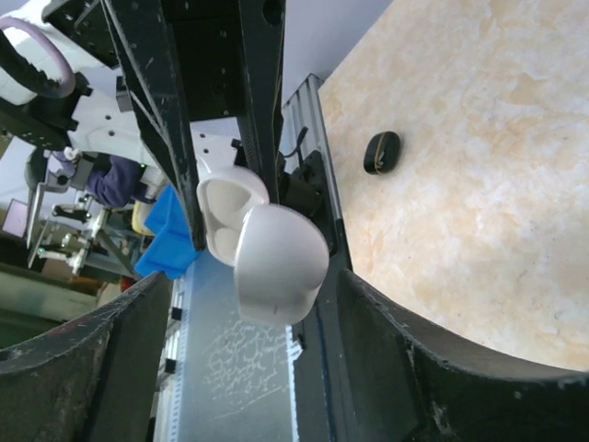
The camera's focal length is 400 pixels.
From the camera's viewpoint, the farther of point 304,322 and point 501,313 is point 304,322.
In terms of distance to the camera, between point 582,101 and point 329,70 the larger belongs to point 329,70.
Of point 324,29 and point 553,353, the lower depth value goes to point 553,353.
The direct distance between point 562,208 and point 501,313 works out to 9.2 cm.
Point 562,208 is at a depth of 31.5 cm.
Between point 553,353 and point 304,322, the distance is 28.5 cm.
